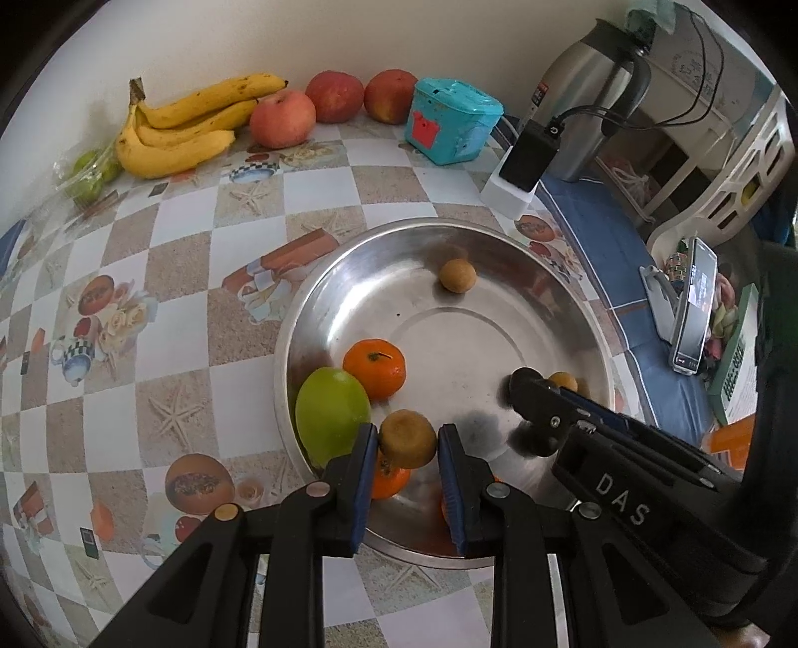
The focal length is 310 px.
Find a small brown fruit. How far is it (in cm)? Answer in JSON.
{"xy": [408, 441], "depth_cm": 11.0}
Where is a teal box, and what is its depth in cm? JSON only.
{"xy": [453, 117], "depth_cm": 23.2}
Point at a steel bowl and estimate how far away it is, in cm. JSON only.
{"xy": [378, 286], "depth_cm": 21.5}
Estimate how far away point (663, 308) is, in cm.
30.0
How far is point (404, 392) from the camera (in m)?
0.196
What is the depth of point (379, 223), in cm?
24.0
